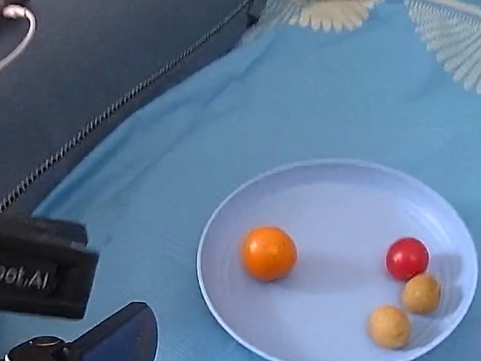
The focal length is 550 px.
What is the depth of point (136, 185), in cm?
44.4
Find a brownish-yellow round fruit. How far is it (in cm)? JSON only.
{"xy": [389, 324], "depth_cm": 32.7}
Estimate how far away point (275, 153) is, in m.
0.479
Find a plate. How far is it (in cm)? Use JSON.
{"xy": [341, 209], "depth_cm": 41.9}
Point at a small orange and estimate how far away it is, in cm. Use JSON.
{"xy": [268, 249], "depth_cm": 35.6}
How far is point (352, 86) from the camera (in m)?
0.551
